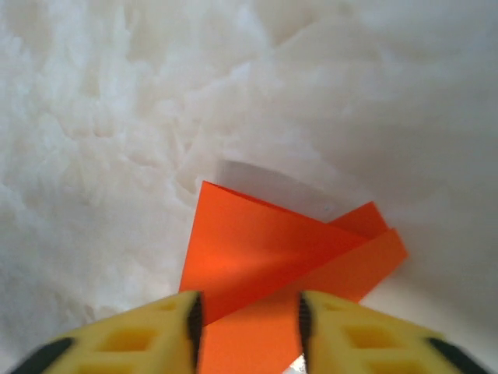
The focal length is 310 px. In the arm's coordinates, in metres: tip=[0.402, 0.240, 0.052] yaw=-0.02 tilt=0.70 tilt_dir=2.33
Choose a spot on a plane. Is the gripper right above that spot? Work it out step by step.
Plane: pixel (264, 242)
Where the gripper would land: (273, 292)
Error right in the image ≈ -0.006 m
Error up in the image ≈ 0.016 m
Image right, in the arm's axes = (cos(yaw), sin(yaw)) = (cos(-0.02), sin(-0.02)) = (1.000, -0.020)
Image up, in the arm's axes = (-sin(yaw), cos(yaw)) = (0.020, 1.000)
Move = error right × image right + error up × image up = -0.006 × (1.000, -0.020) + 0.016 × (0.020, 1.000) = (-0.006, 0.016) m
New position = tip + move = (0.402, 0.240) + (-0.006, 0.016) = (0.396, 0.256) m
Distance to move = √((-0.006)² + 0.016²) = 0.017 m
Lined up (within 0.02 m)? 0.017 < 0.02, so yes
